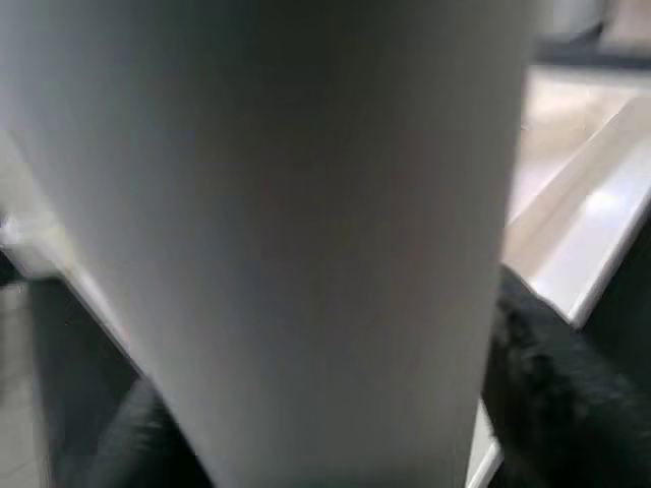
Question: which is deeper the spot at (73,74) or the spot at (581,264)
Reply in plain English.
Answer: The spot at (581,264) is deeper.

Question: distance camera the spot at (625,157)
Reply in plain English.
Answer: Its depth is about 11.6 inches.

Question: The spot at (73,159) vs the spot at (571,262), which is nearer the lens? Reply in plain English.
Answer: Should be the spot at (73,159).

